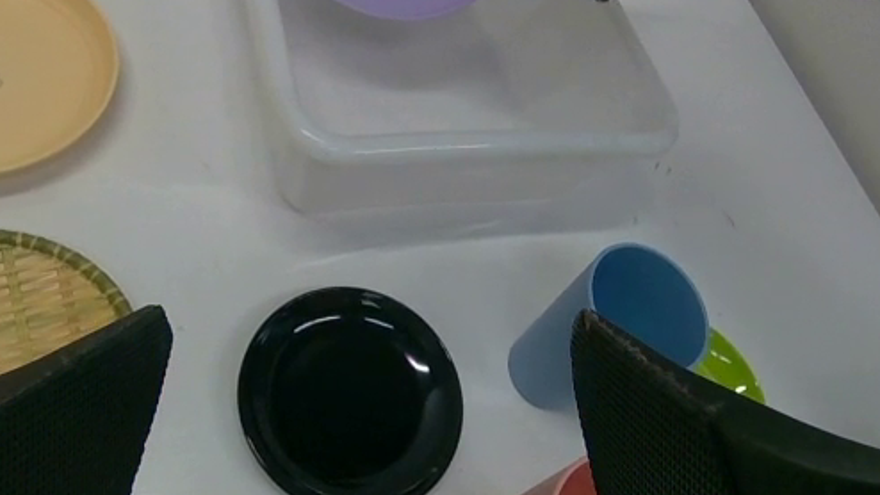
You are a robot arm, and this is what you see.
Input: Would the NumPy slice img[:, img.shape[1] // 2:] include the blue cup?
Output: Yes
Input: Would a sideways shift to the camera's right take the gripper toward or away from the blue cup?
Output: Toward
